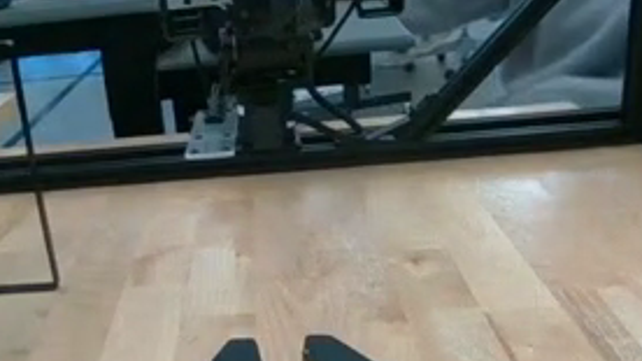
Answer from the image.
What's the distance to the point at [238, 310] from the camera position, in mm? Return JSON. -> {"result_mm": 487}
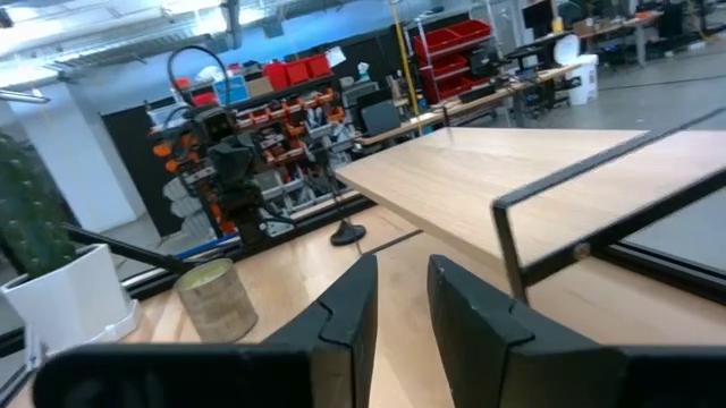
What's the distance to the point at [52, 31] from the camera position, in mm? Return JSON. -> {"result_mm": 3783}
